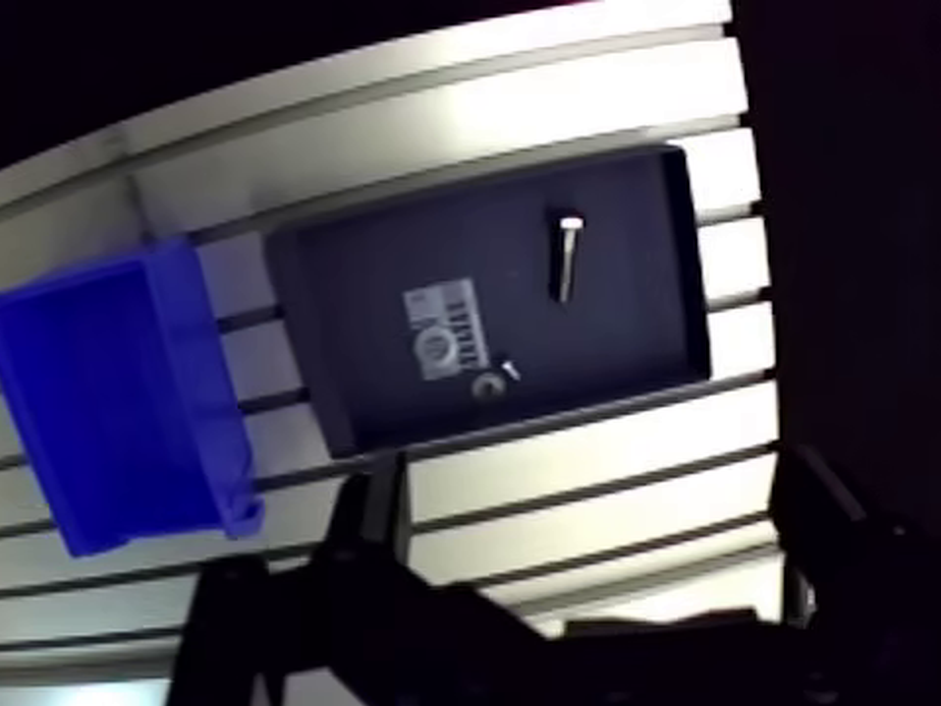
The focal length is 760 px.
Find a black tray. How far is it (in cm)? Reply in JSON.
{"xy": [635, 335], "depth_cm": 40.2}
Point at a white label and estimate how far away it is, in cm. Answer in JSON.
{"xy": [444, 315], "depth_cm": 39.4}
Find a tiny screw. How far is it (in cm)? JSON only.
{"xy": [507, 368], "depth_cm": 40.2}
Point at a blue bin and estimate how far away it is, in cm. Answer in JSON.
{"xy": [114, 421], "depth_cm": 41.5}
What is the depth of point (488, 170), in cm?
37.7
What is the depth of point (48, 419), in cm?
36.0
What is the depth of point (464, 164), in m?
0.38
